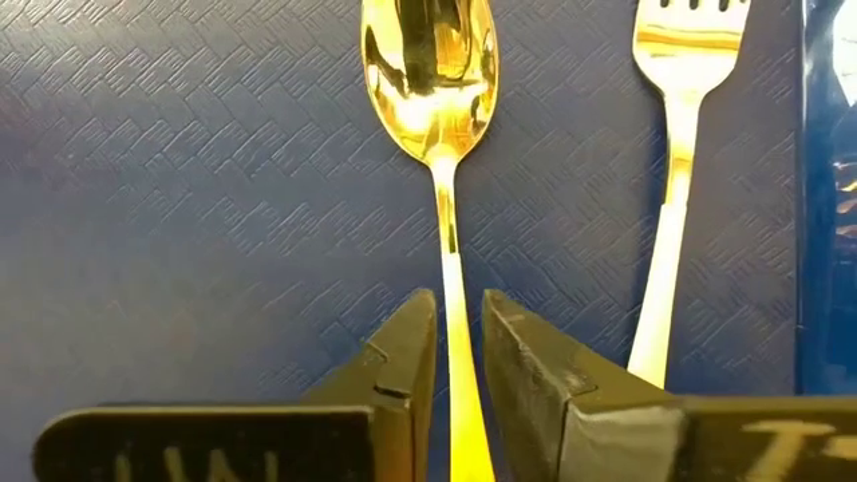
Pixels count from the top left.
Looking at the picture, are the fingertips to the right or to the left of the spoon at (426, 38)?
right
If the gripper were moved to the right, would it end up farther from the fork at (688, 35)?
No
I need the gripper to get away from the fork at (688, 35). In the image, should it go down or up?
down
